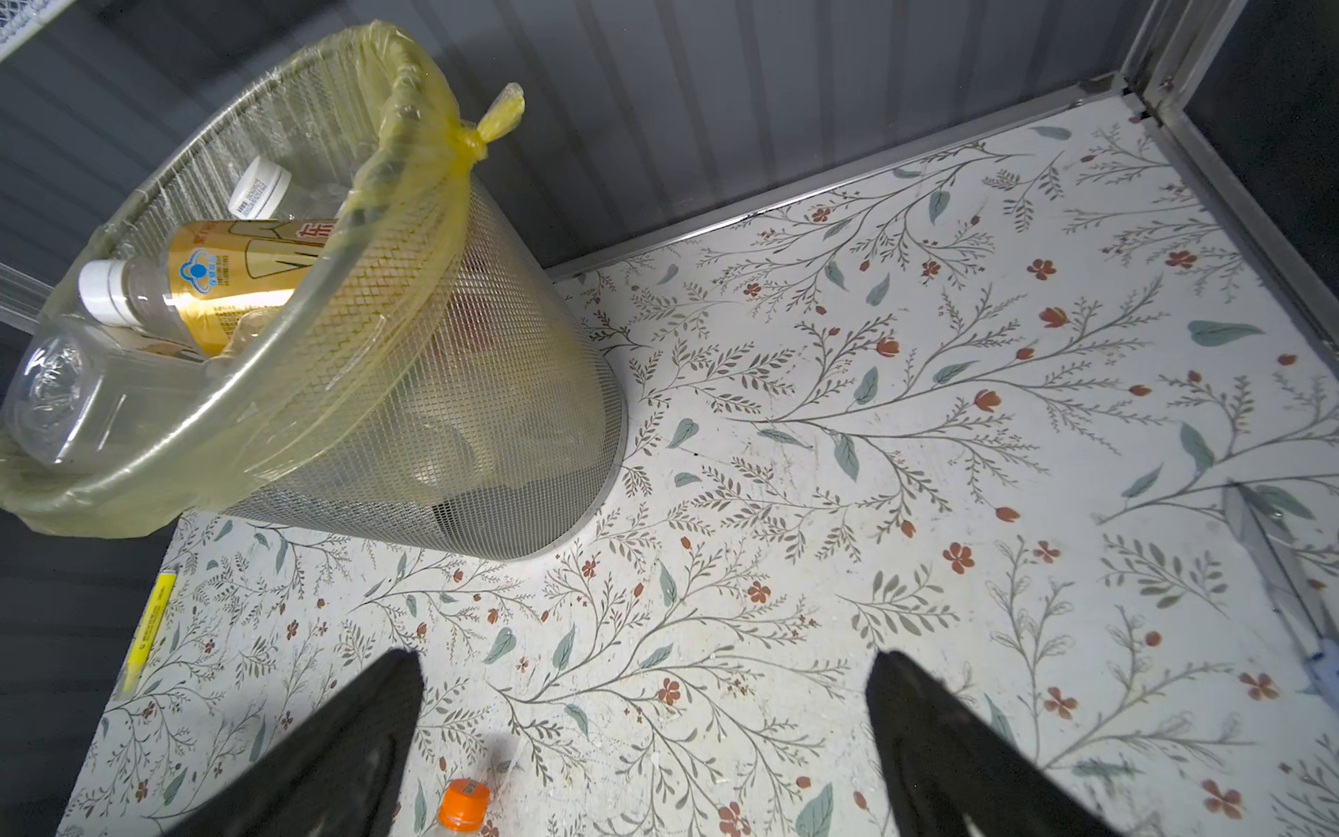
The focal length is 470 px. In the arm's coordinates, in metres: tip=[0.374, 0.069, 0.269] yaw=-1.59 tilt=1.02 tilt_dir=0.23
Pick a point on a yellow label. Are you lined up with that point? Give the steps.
Yellow label: at (239, 266)
Spot straight below the gripper: (794, 689)
Gap right in the image ≈ -0.197 m
Gap up in the image ≈ 0.155 m
Image right, in the arm's axes = (cos(yaw), sin(yaw)) = (cos(-1.59), sin(-1.59)) = (-0.019, -1.000)
Image up, in the arm's axes = (-sin(yaw), cos(yaw)) = (1.000, -0.019)
Move = gap right * image right + gap up * image up = -0.197 * (-0.019, -1.000) + 0.155 * (1.000, -0.019) = (0.159, 0.194) m
Goal = tip + move = (0.374, 0.069) + (0.159, 0.194) = (0.533, 0.263) m
Distance to move = sqrt(0.159^2 + 0.194^2) = 0.251 m
Lined up (within 0.02 m)? 0.251 >= 0.02, so no
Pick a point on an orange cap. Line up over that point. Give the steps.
Orange cap: at (467, 797)
Spot straight below the gripper: (794, 689)
Gap right in the image ≈ -0.217 m
Gap up in the image ≈ -0.061 m
Image right, in the arm's axes = (cos(yaw), sin(yaw)) = (cos(-1.59), sin(-1.59)) = (-0.019, -1.000)
Image up, in the arm's axes = (-sin(yaw), cos(yaw)) = (1.000, -0.019)
Move = gap right * image right + gap up * image up = -0.217 * (-0.019, -1.000) + (-0.061) * (1.000, -0.019) = (-0.057, 0.218) m
Goal = tip + move = (0.374, 0.069) + (-0.057, 0.218) = (0.317, 0.287) m
Distance to move = sqrt((-0.057)^2 + 0.218^2) = 0.225 m
Lined up already (within 0.02 m)? 0.225 >= 0.02, so no
